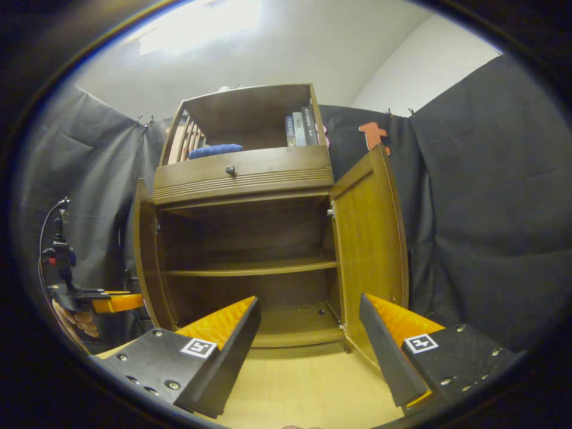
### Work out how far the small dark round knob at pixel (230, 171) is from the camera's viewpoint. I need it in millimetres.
481 mm

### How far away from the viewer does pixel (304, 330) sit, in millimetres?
554 mm

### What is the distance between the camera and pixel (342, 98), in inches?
76.7 in

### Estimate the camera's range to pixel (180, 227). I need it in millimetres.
620 mm

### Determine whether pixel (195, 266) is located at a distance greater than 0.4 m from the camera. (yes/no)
yes

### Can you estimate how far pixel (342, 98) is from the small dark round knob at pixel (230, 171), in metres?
2.293 m

